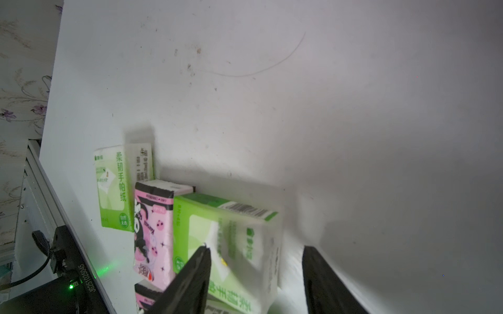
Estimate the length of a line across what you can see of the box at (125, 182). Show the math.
True span ≈ 7.0 cm
Endpoints: (121, 145), (131, 231)
Span in the image = √((131 − 121)² + (231 − 145)²) = 87 px
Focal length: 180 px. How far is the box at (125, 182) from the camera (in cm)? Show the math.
Distance from the camera = focal length × true span ÷ span in the image = 180 × 7.0 ÷ 87 = 14.5 cm
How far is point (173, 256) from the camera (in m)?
0.126
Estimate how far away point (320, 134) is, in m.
0.101
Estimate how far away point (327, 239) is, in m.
0.102
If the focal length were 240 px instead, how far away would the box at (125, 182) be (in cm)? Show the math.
Distance from the camera = focal length × true span ÷ span in the image = 240 × 7.0 ÷ 87 = 19.3 cm
